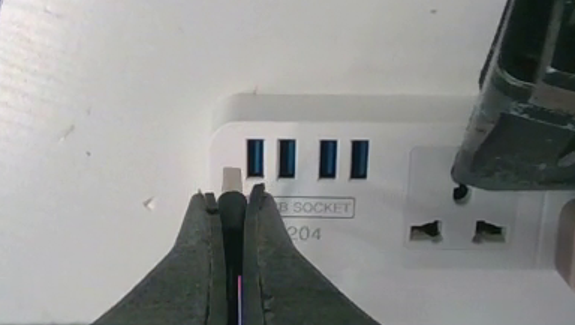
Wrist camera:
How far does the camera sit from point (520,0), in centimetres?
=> 12.3 cm or so.
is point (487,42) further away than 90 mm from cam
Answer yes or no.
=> Yes.
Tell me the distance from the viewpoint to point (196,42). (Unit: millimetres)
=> It's 213 mm away.
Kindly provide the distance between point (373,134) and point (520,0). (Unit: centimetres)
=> Looks like 7.6 cm.
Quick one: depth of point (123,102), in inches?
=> Close to 8.6 in.
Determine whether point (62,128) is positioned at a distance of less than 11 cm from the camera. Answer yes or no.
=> No.
